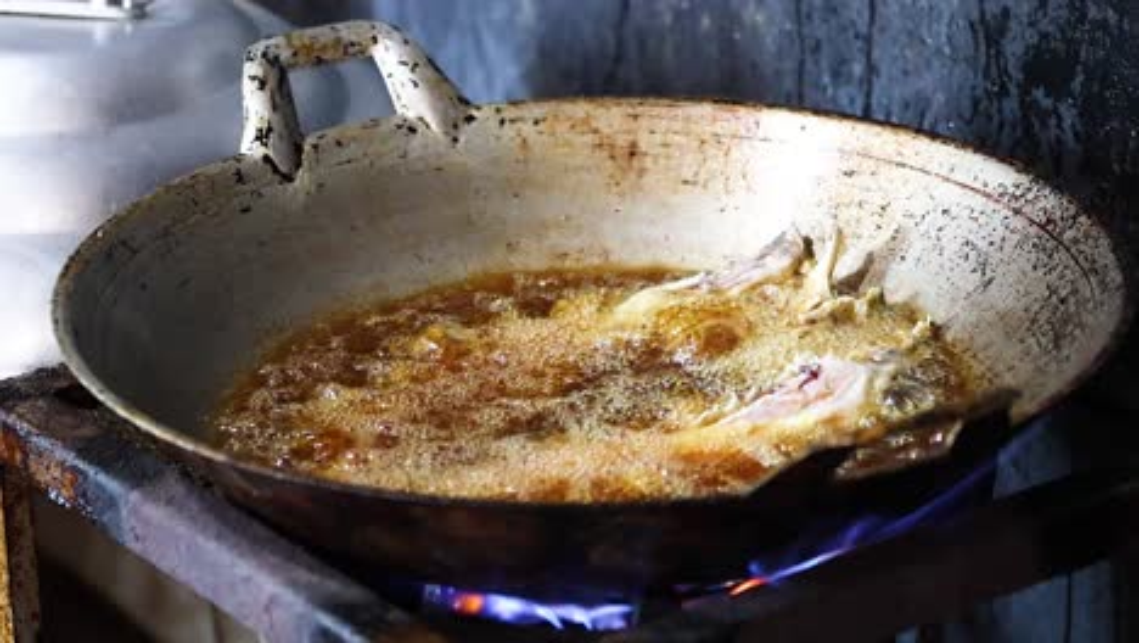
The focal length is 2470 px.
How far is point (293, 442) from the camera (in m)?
1.01
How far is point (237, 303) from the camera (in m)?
1.12
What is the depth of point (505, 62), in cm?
151.0
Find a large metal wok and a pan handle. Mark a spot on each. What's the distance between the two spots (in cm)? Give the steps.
Large metal wok: pixel (558, 213), depth ≈ 119.8 cm
Pan handle: pixel (334, 47), depth ≈ 115.2 cm
Difference in the image plane ≈ 12.9 cm
Depth difference = 119.8 - 115.2 = 4.6 cm
Total distance = √(difference in the image plane² + depth difference²) = √(12.9² + 4.6²) = 13.7 cm
